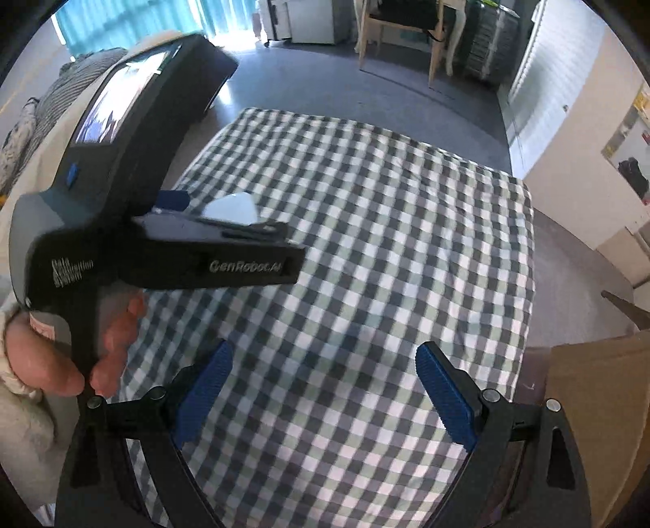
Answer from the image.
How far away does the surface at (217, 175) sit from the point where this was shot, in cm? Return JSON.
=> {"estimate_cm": 22.2}
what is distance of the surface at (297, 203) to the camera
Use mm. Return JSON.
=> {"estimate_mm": 203}
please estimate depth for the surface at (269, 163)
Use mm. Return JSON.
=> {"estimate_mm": 220}
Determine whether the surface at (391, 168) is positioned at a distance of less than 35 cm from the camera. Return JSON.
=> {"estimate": true}
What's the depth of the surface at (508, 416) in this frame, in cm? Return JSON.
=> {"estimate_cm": 5.3}
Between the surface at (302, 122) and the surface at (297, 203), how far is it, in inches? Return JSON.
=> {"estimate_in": 4.3}
